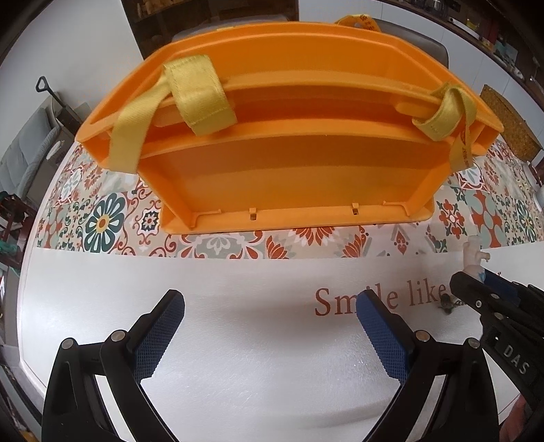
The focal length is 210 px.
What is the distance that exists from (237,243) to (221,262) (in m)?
0.02

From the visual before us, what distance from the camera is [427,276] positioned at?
0.550 ft

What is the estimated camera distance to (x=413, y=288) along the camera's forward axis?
164 millimetres

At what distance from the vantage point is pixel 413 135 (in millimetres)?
93

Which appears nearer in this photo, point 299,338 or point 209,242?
point 299,338

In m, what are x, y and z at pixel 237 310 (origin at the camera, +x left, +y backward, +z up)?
(0.030, -0.171, -0.077)

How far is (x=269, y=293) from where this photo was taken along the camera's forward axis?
176mm

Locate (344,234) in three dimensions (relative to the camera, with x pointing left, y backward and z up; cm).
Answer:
(-7.0, -19.6, -1.3)

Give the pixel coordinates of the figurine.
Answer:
(474, 259)

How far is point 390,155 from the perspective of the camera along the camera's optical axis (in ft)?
0.42

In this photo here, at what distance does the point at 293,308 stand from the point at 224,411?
0.12m

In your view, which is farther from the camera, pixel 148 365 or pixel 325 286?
pixel 325 286

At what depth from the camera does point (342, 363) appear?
0.466ft

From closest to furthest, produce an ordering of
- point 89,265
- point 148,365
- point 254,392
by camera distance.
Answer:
point 148,365 < point 254,392 < point 89,265

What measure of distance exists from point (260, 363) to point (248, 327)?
0.111ft

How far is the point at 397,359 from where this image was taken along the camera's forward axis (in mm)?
61

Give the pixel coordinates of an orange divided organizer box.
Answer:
[287,177]

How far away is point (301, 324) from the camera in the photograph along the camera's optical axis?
16.2cm

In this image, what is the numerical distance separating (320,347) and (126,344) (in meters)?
0.15
